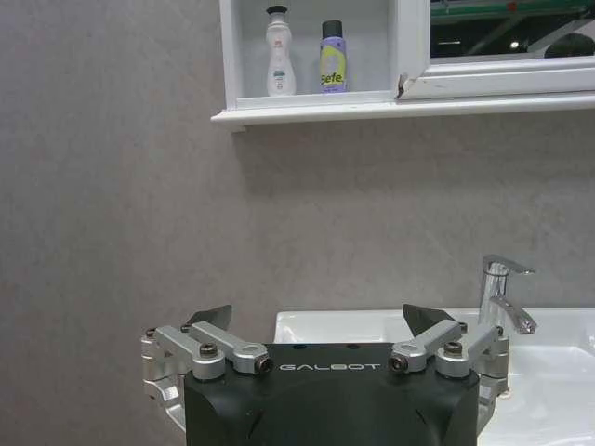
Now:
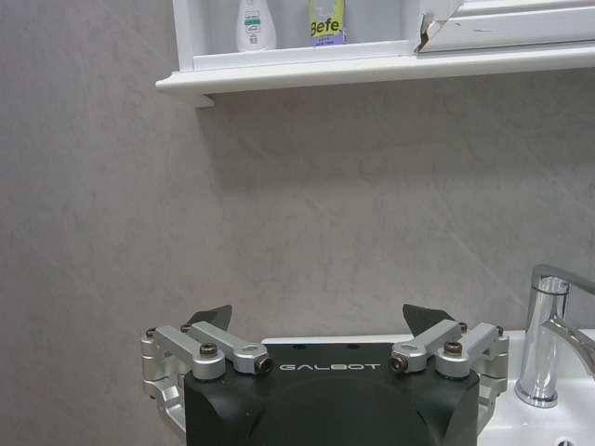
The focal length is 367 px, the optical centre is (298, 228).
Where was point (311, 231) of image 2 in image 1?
[319, 224]
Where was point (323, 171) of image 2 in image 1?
[329, 183]
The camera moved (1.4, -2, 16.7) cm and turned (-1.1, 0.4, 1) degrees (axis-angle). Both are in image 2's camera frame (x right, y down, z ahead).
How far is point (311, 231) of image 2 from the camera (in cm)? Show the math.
Match in image 1: (319, 224)
Lens distortion: small
Corrected for the turn = (319, 224) rotated by (1.1, -0.4, -1) degrees = (316, 217)
Shift in y = 217 − 231 = -14 px
Pixels from centre = 217 − 228 = -11 px
Depth = (focal length × move down − pixels from centre × move ahead) / shift = (367 × (-2) − (-11) × 16.7) / (-14) = (-734 − (-183.7)) / (-14) = -550.3 / (-14) = 39.3 cm
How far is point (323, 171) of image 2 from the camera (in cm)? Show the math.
Match in image 1: (329, 183)
Lens distortion: small
Corrected for the turn = (329, 183) rotated by (1.1, -0.4, -1) degrees = (326, 175)
Shift in y = 175 − 171 = 4 px, too small to triangulate
Depth ≈ 37.5 cm
